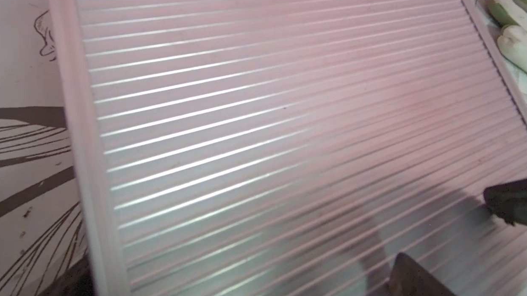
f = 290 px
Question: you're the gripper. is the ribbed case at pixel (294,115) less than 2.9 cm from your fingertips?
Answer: no

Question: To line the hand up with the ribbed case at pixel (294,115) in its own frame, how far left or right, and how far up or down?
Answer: 1.7 cm to the right, 3.8 cm up

